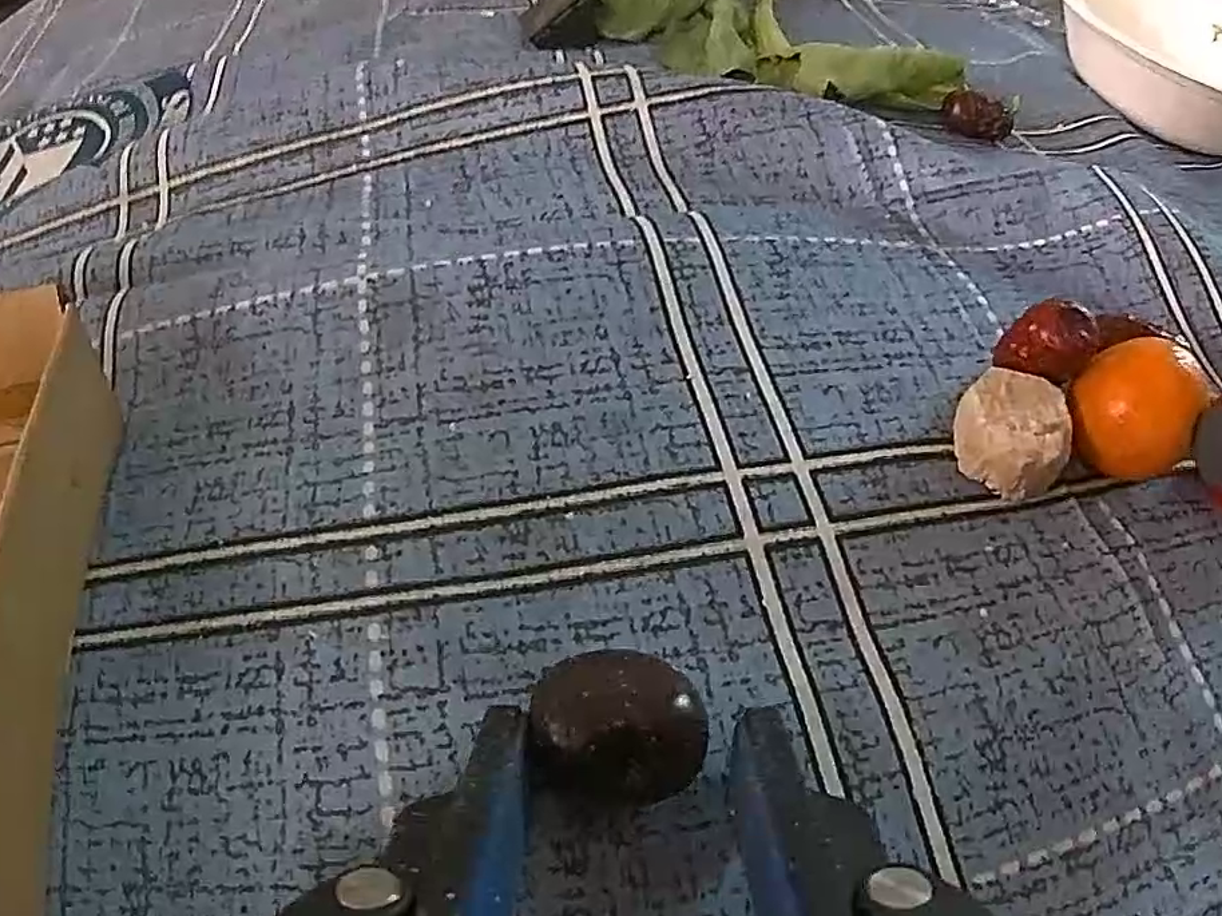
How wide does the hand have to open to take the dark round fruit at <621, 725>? 0.026 meters
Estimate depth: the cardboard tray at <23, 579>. 0.111 meters
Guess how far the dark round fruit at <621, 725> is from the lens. 0.114 meters
